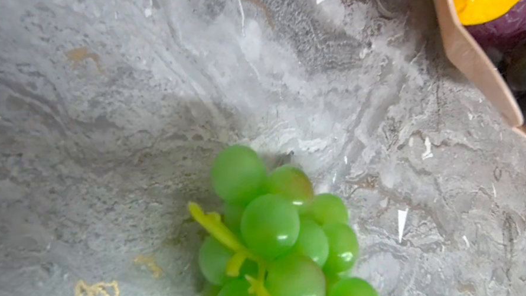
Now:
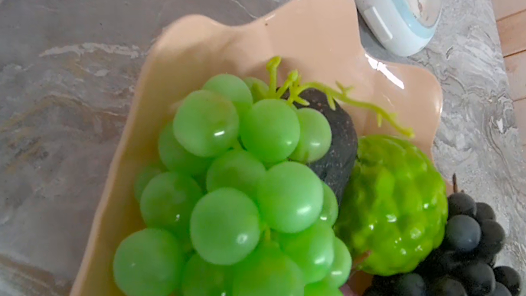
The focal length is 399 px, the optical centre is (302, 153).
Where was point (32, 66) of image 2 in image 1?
out of view
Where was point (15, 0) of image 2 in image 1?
out of view
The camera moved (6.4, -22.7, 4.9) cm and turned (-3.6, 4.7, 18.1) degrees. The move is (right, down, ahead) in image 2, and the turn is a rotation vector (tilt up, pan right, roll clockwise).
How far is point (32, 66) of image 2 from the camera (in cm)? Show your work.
Match in image 1: out of view, so can't triangulate
Depth by eye ~ 16.0 cm
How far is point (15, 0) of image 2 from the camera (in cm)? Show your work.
Match in image 1: out of view, so can't triangulate
Depth by eye ~ 15.9 cm
